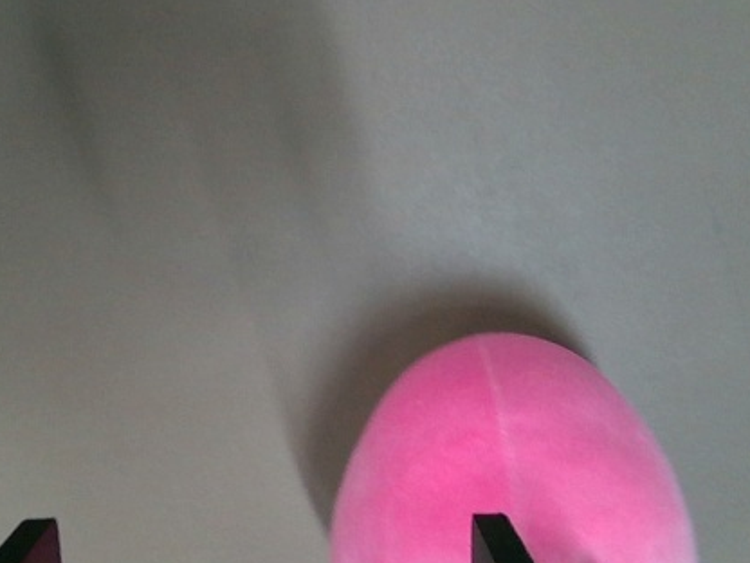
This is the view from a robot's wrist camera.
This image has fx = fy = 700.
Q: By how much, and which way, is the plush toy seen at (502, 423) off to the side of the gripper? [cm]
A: 8.3 cm right
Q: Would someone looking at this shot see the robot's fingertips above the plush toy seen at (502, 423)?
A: no
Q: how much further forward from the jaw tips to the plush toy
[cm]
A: 9.8 cm
